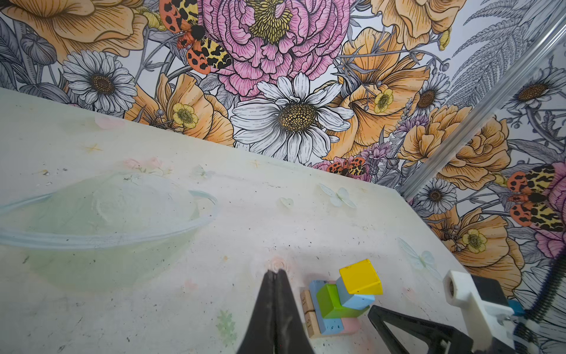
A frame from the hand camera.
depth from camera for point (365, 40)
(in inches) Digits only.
18.5
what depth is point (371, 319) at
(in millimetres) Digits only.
236
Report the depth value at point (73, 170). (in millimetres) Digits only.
314
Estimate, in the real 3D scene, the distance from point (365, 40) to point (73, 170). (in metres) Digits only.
0.626
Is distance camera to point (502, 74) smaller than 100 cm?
Yep
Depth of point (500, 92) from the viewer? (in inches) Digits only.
23.6
